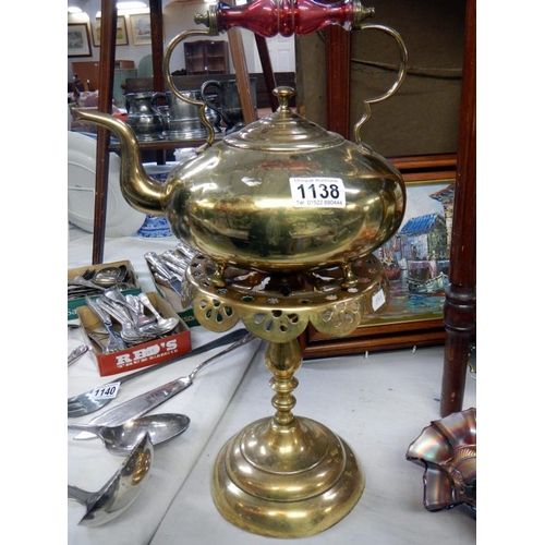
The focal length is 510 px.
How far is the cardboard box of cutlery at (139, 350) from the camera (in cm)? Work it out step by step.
Edge pixels: (91, 353), (188, 328)
True span parallel to the image plane ≈ 18.2 cm
Span in pixels = √((188 − 91)² + (353 − 328)²) = 100 px
Distance from the camera = focal length × true span / span in pixels = 510 × 18.2 / 100 = 92.8 cm
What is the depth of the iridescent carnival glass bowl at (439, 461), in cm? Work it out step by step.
Edge pixels: (473, 407), (473, 517)
True span parallel to the image plane ≈ 13.9 cm
Span in pixels = 517 − 407 = 110 px
Distance from the camera = focal length × true span / span in pixels = 510 × 13.9 / 110 = 64.4 cm
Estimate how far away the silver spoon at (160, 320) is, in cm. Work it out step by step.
Edge pixels: (137, 297), (176, 326)
True span parallel to the image plane ≈ 9.4 cm
Span in pixels = √((176 − 137)² + (326 − 297)²) = 49 px
Distance from the camera = focal length × true span / span in pixels = 510 × 9.4 / 49 = 97.8 cm
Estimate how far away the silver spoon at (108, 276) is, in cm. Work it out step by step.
Edge pixels: (92, 279), (127, 274)
True span parallel to the image plane ≈ 8.2 cm
Span in pixels = √((127 − 92)² + (279 − 274)²) = 35 px
Distance from the camera = focal length × true span / span in pixels = 510 × 8.2 / 35 = 119.5 cm
